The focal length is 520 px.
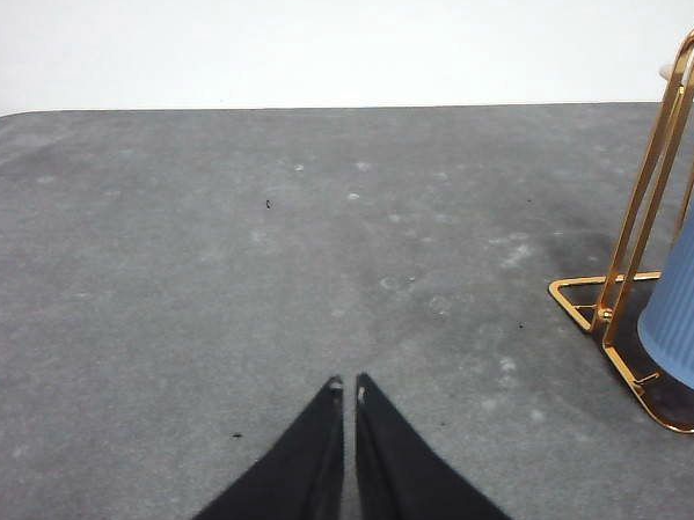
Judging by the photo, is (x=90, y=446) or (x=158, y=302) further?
(x=158, y=302)

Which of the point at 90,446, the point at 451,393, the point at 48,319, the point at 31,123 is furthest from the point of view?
the point at 31,123

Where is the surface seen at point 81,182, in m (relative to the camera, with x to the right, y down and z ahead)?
(-0.245, -0.072, 0.492)

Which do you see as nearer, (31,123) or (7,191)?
(7,191)

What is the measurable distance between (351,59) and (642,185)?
484mm

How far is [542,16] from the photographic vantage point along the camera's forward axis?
0.663 m

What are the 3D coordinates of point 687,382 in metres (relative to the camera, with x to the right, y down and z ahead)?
(0.150, 0.054, 0.232)

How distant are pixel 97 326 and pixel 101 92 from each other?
453mm

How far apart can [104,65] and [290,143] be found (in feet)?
0.857

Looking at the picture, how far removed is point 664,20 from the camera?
0.674 metres

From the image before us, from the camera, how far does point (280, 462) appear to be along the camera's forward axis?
0.277 feet

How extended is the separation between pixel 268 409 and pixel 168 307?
0.111 m

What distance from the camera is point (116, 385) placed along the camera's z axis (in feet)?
0.918

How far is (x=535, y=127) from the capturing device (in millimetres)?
640

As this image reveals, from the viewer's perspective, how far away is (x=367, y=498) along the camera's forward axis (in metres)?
0.103

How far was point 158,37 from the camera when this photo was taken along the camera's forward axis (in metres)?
0.638

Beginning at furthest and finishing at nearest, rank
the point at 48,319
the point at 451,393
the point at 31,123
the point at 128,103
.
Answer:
the point at 128,103 → the point at 31,123 → the point at 48,319 → the point at 451,393

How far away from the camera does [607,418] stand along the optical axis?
26.6cm

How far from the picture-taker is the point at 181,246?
0.399 m

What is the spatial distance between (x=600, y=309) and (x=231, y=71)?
0.535 metres

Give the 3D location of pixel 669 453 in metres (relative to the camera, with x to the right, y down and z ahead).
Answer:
(0.153, 0.092, 0.248)

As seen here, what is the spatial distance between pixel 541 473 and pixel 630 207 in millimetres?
141

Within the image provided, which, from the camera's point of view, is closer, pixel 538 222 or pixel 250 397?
pixel 250 397
